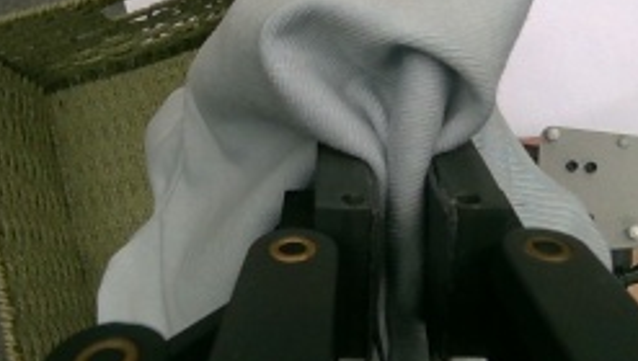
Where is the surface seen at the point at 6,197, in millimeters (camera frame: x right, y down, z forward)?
(-205, 10, 374)

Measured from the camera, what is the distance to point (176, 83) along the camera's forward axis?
0.467 metres

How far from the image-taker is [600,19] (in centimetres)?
46.1

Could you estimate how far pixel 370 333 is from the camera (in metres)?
0.086

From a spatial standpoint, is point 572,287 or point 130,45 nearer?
point 572,287

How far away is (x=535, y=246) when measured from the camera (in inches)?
2.88

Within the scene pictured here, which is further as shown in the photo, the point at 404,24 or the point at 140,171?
the point at 140,171

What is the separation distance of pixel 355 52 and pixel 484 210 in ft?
0.109

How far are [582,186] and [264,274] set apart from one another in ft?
0.692

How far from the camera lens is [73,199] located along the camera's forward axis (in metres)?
0.465

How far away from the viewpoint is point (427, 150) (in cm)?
9.1

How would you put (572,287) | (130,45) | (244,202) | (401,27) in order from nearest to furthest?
(572,287) → (401,27) → (244,202) → (130,45)

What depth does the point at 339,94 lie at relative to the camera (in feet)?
0.308

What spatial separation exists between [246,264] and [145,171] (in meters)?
0.416

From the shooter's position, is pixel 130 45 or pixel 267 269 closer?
pixel 267 269

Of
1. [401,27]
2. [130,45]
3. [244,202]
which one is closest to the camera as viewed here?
[401,27]

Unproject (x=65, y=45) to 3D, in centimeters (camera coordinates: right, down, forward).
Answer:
(-19.3, -10.4, 42.2)

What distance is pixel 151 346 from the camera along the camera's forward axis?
62 mm

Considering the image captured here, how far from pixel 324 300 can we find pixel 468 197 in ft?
0.094

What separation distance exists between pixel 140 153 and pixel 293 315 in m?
0.430

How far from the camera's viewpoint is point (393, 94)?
92 mm

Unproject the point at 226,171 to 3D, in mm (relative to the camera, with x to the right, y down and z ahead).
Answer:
(-21, -2, 131)

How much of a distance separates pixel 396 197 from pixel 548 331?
0.038 metres
